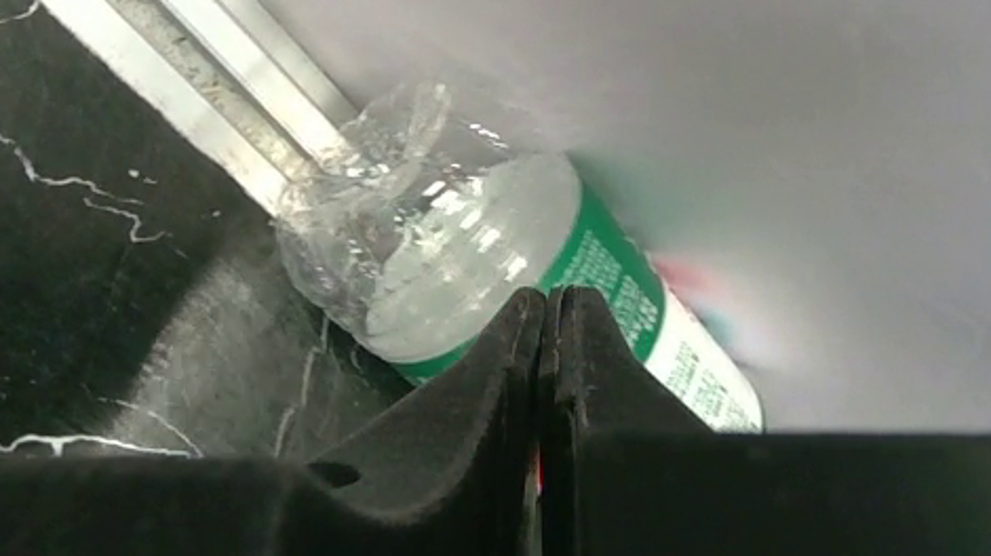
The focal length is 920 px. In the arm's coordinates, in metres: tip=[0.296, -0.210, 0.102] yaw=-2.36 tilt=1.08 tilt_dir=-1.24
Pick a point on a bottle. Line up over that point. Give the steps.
Bottle: pixel (435, 217)
Going straight down, the gripper lands at: (404, 293)
Gap right in the picture ≈ 0.006 m
Gap up in the picture ≈ 0.016 m
Picture right, in the arm's axes = (cos(yaw), sin(yaw)) = (cos(-2.36), sin(-2.36)) = (-0.710, -0.704)
Picture up, in the arm's axes = (-sin(yaw), cos(yaw)) = (0.704, -0.710)
Move = gap right * picture right + gap up * picture up = 0.006 * (-0.710, -0.704) + 0.016 * (0.704, -0.710) = (0.007, -0.016) m
New position = tip + move = (0.296, -0.210) + (0.007, -0.016) = (0.303, -0.226) m
Distance to move = sqrt(0.007^2 + (-0.016)^2) = 0.017 m
Already lined up (within 0.02 m)? 0.017 < 0.02, so yes
